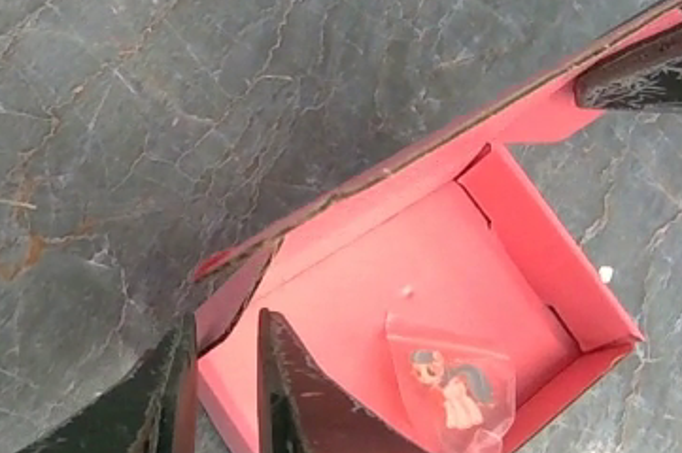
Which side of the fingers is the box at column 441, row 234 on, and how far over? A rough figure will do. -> Right 7 cm.
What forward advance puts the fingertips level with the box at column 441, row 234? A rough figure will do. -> 8 cm.
